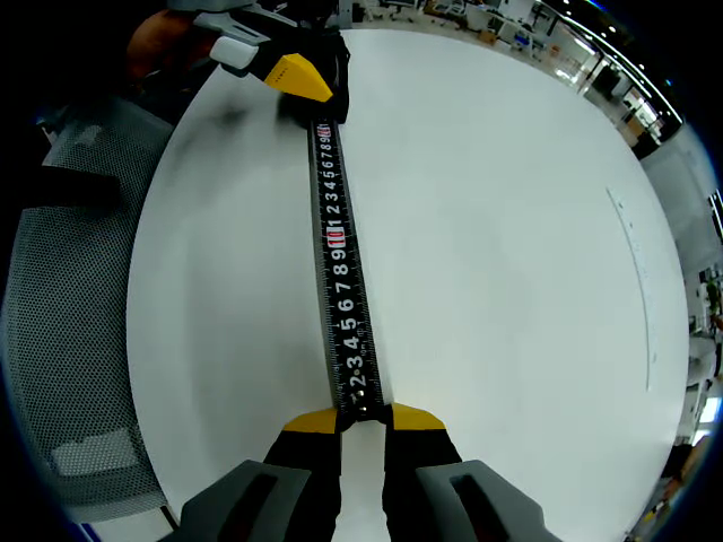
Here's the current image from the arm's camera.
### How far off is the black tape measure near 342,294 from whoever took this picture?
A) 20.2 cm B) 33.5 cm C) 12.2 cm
C

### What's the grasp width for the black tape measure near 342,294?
2.3 cm

